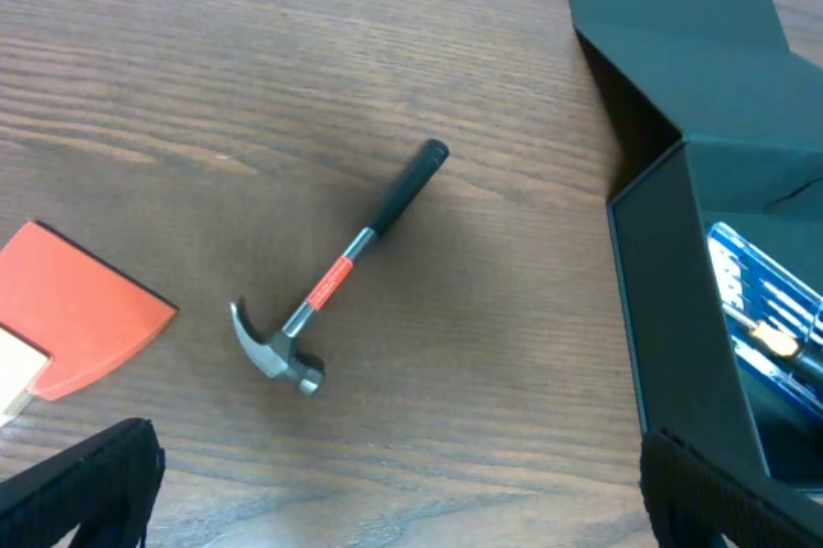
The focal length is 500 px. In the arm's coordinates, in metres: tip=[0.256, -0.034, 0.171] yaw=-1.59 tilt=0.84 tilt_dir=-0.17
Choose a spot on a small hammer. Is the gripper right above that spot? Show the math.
Small hammer: at (285, 364)
Spot straight below the gripper: (345, 460)
Error right in the picture ≈ -0.034 m
Error up in the picture ≈ 0.047 m
Picture right, in the arm's axes = (cos(yaw), sin(yaw)) = (cos(-1.59), sin(-1.59)) = (-0.019, -1.000)
Picture up, in the arm's axes = (-sin(yaw), cos(yaw)) = (1.000, -0.019)
Move = error right × picture right + error up × picture up = -0.034 × (-0.019, -1.000) + 0.047 × (1.000, -0.019) = (0.048, 0.033) m
New position = tip + move = (0.256, -0.034) + (0.048, 0.033) = (0.304, -0.001) m
Length of the move = √(0.048² + 0.033²) = 0.058 m
Lined up (within 0.02 m)? 0.058 ≥ 0.02, so no
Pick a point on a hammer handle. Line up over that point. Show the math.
Hammer handle: at (435, 151)
Spot straight below the gripper: (345, 460)
Error right in the picture ≈ 0.050 m
Error up in the picture ≈ 0.193 m
Picture right, in the arm's axes = (cos(yaw), sin(yaw)) = (cos(-1.59), sin(-1.59)) = (-0.019, -1.000)
Picture up, in the arm's axes = (-sin(yaw), cos(yaw)) = (1.000, -0.019)
Move = error right × picture right + error up × picture up = 0.050 × (-0.019, -1.000) + 0.193 × (1.000, -0.019) = (0.192, -0.054) m
New position = tip + move = (0.256, -0.034) + (0.192, -0.054) = (0.448, -0.088) m
Length of the move = √(0.192² + (-0.054)²) = 0.199 m
Lined up before the move (within 0.02 m)? 0.199 ≥ 0.02, so no
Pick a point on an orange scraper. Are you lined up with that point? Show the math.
Orange scraper: at (66, 318)
Spot straight below the gripper: (345, 460)
Error right in the picture ≈ -0.148 m
Error up in the picture ≈ 0.067 m
Picture right, in the arm's axes = (cos(yaw), sin(yaw)) = (cos(-1.59), sin(-1.59)) = (-0.019, -1.000)
Picture up, in the arm's axes = (-sin(yaw), cos(yaw)) = (1.000, -0.019)
Move = error right × picture right + error up × picture up = -0.148 × (-0.019, -1.000) + 0.067 × (1.000, -0.019) = (0.070, 0.147) m
New position = tip + move = (0.256, -0.034) + (0.070, 0.147) = (0.326, 0.113) m
Length of the move = √(0.070² + 0.147²) = 0.163 m
Lined up (within 0.02 m)? 0.163 ≥ 0.02, so no
